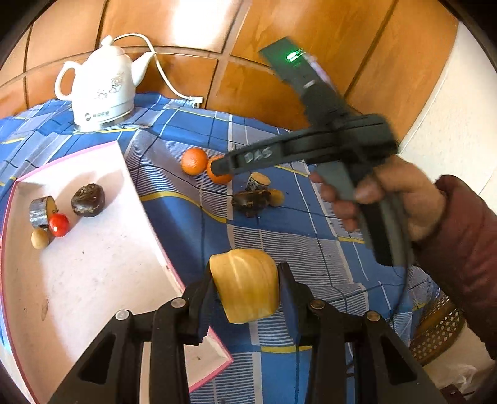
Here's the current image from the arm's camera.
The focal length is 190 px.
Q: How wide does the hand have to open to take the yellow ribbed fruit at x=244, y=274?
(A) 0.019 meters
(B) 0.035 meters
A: B
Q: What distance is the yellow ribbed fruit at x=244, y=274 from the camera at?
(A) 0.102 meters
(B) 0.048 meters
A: A
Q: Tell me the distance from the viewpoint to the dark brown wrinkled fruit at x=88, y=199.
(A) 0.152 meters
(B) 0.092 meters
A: A
